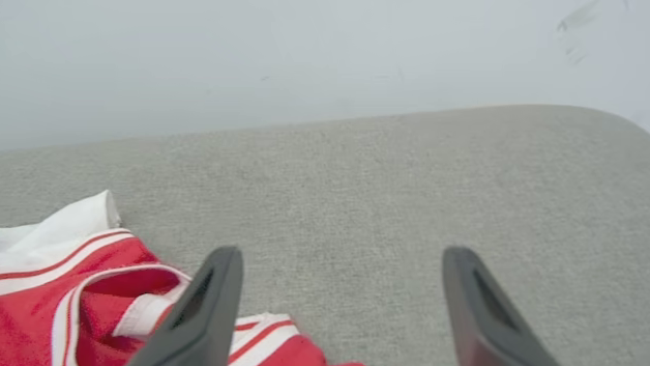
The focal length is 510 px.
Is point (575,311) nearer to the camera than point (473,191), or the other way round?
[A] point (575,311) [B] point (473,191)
A
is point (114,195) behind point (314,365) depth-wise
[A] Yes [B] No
A
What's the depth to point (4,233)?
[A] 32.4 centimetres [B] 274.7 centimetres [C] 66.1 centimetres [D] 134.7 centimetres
A
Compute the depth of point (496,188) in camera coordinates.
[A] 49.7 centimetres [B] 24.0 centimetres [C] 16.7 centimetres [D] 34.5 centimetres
D
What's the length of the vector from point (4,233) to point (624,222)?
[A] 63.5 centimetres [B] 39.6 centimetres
B
